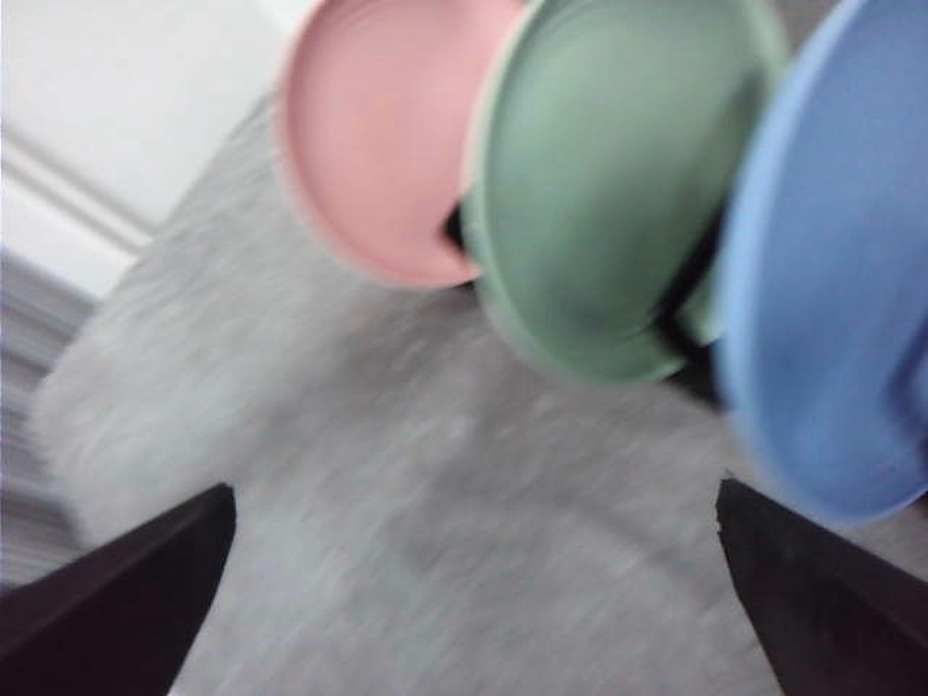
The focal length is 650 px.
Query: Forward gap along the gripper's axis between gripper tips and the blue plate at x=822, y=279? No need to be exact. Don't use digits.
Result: five inches
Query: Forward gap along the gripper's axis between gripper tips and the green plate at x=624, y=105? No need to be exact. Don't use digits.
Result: nine inches
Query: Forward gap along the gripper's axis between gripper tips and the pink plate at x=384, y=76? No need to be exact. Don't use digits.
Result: fourteen inches
